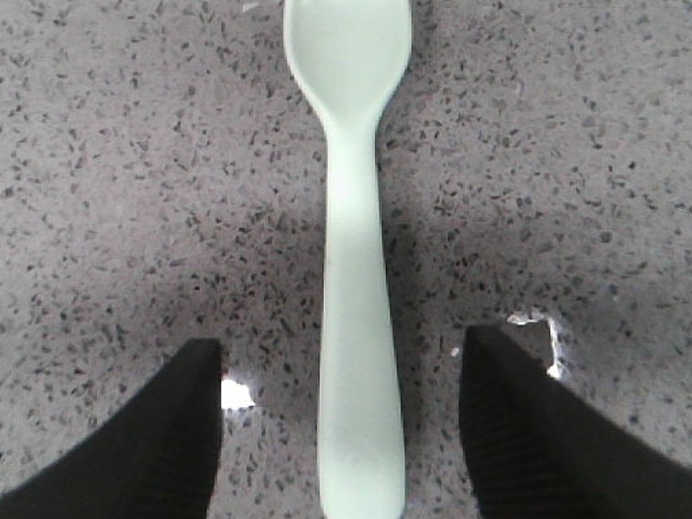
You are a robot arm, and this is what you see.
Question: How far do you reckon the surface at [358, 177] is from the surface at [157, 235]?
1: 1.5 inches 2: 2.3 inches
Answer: 2

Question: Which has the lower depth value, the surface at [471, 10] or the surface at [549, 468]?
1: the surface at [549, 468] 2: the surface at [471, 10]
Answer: 1

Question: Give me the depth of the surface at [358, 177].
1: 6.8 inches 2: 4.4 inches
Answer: 1

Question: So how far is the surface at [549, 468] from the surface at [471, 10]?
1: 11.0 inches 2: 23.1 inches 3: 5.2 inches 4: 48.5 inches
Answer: 3

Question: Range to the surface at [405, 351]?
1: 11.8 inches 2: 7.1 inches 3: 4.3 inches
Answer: 2

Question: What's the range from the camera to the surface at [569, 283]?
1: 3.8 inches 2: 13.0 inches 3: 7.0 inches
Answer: 3

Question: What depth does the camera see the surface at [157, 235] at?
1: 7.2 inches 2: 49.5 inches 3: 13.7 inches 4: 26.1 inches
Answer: 1

